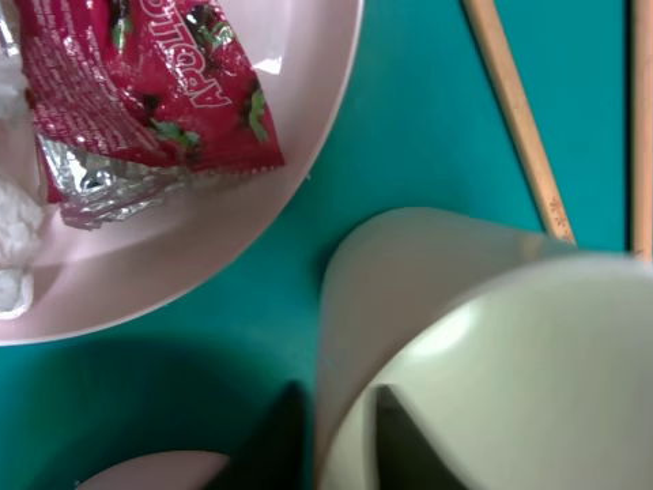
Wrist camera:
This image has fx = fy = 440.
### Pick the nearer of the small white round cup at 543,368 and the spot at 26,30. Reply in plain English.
Depth-wise, of the small white round cup at 543,368 and the spot at 26,30, the nearer is the spot at 26,30.

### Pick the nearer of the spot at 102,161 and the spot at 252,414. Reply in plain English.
Depth-wise, of the spot at 102,161 and the spot at 252,414, the nearer is the spot at 102,161.

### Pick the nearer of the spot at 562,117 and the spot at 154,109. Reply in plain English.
Depth-wise, of the spot at 562,117 and the spot at 154,109, the nearer is the spot at 154,109.

